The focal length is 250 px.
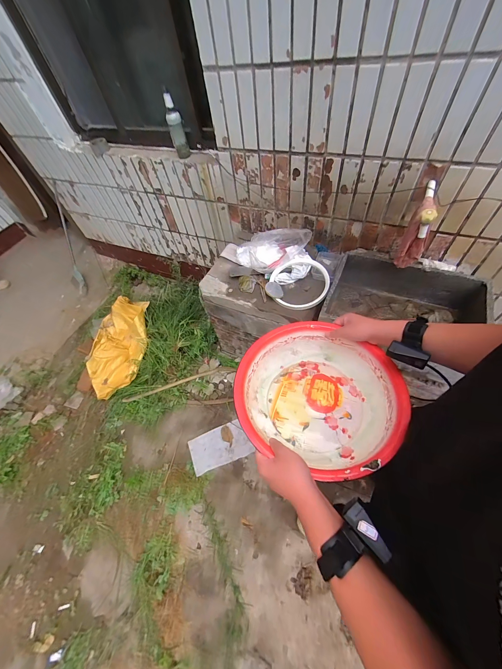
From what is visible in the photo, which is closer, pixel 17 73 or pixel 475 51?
pixel 475 51

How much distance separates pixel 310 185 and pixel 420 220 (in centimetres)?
47.8

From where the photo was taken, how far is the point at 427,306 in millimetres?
1145

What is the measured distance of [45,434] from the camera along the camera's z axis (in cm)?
156.6

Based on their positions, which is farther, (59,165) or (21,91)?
(59,165)

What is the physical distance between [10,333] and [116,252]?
985mm

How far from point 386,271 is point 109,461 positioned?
177.1 cm

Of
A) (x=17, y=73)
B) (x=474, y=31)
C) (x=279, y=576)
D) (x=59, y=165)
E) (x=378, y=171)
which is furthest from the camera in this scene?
(x=59, y=165)

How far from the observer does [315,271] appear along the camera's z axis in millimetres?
1194

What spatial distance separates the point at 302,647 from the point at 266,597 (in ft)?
0.649

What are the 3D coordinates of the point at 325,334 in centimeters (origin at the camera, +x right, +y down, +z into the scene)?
(19.1, 0.1, 65.1)

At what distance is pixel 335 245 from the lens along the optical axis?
1.297 metres

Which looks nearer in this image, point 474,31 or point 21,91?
point 474,31

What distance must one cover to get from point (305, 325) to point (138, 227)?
1666 mm

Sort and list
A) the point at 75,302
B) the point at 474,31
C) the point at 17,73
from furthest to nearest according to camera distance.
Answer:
1. the point at 75,302
2. the point at 17,73
3. the point at 474,31

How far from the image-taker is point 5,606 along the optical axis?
113.2 centimetres

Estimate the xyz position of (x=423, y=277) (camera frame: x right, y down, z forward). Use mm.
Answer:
(755, -248, 1111)

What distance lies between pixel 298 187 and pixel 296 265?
332 millimetres

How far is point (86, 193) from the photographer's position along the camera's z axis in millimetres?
1733

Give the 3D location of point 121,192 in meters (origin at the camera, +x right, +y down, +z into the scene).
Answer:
(-0.818, -0.894, 1.594)

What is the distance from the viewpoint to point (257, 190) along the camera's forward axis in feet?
3.988

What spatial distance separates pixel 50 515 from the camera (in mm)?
1330

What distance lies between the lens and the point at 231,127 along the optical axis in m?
1.045
